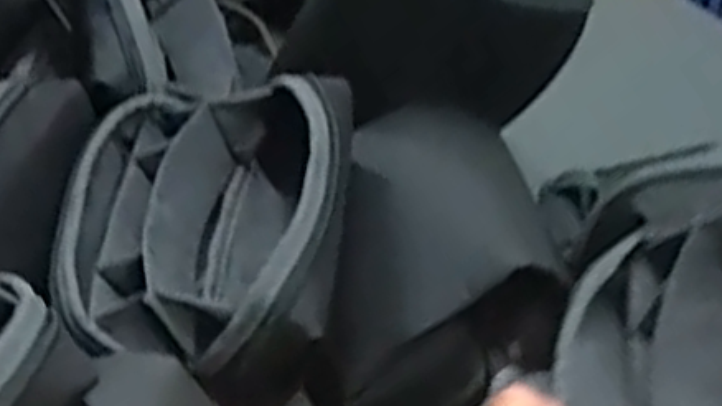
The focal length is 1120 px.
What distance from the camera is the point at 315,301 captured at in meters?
0.496

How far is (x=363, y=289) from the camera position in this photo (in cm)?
56.7

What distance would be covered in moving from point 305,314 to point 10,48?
27.1cm

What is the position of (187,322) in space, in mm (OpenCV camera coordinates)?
(-79, 55, 504)

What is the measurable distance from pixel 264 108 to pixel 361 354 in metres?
0.147

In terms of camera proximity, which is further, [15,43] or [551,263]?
[15,43]

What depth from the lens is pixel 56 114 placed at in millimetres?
585

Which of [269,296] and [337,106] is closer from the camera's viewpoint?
[269,296]

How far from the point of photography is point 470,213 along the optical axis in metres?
0.541

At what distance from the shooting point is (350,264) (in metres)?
0.580

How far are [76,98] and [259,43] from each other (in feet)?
0.703

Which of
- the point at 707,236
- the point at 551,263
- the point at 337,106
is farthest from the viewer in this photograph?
the point at 337,106

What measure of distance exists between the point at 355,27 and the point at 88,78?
153 mm

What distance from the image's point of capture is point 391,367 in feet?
1.763

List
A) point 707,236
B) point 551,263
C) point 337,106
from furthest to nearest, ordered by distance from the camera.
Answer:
point 337,106
point 551,263
point 707,236

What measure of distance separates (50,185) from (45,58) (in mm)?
126

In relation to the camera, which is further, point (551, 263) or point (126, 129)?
point (126, 129)

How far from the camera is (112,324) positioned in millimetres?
499

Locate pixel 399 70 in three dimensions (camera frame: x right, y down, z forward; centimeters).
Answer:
(2.2, -7.7, 65.7)

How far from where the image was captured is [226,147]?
60.2 centimetres

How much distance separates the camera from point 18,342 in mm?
372

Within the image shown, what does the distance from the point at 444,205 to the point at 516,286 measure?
56mm

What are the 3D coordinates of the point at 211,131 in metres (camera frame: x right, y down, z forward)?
(-0.079, -0.038, 0.590)
